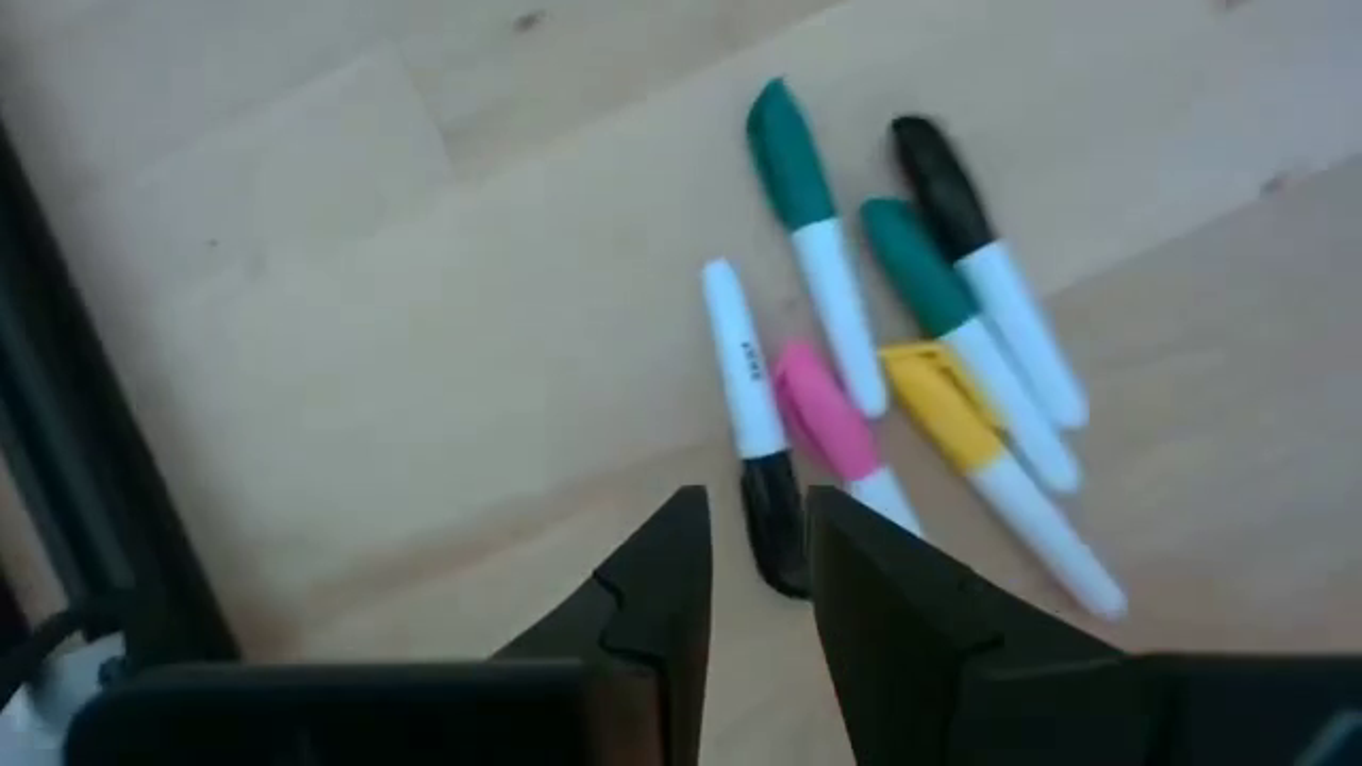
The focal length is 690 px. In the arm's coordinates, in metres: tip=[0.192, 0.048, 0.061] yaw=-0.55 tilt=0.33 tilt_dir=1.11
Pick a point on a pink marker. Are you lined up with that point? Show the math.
Pink marker: at (824, 422)
Spot straight below the gripper: (733, 451)
Offset right in the image: about 0.025 m
Offset up in the image: about 0.008 m
Image right, in the arm's axes = (cos(yaw), sin(yaw)) = (cos(-0.55), sin(-0.55)) = (0.853, -0.523)
Image up, in the arm's axes = (-sin(yaw), cos(yaw)) = (0.523, 0.853)
Move = offset right * image right + offset up * image up = 0.025 * (0.853, -0.523) + 0.008 * (0.523, 0.853) = (0.026, -0.006) m
New position = tip + move = (0.192, 0.048) + (0.026, -0.006) = (0.218, 0.042) m
Distance to move = sqrt(0.026^2 + (-0.006)^2) = 0.027 m
Lined up (within 0.02 m)? 0.027 >= 0.02, so no
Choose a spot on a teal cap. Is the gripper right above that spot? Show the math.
Teal cap: at (777, 128)
Spot straight below the gripper: (733, 451)
Offset right in the image: about 0.013 m
Offset up in the image: about 0.089 m
Image right, in the arm's axes = (cos(yaw), sin(yaw)) = (cos(-0.55), sin(-0.55)) = (0.853, -0.523)
Image up, in the arm's axes = (-sin(yaw), cos(yaw)) = (0.523, 0.853)
Move = offset right * image right + offset up * image up = 0.013 * (0.853, -0.523) + 0.089 * (0.523, 0.853) = (0.058, 0.069) m
New position = tip + move = (0.192, 0.048) + (0.058, 0.069) = (0.250, 0.117) m
Distance to move = sqrt(0.058^2 + 0.069^2) = 0.090 m
Lined up (within 0.02 m)? 0.090 >= 0.02, so no
